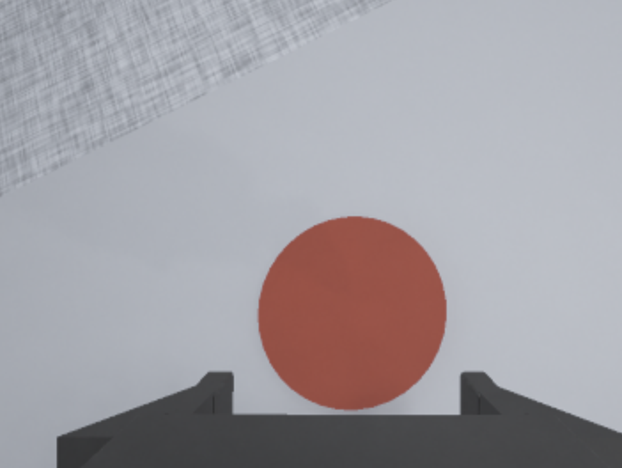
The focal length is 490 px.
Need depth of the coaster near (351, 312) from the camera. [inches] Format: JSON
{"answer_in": 9.2}
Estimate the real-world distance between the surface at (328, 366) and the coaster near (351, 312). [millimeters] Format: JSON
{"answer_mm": 26}
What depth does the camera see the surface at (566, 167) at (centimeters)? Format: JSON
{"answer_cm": 22.9}
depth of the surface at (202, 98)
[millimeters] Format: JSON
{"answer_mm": 299}
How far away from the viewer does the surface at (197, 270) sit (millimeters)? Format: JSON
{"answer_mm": 266}
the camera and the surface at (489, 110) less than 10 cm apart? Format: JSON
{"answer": false}
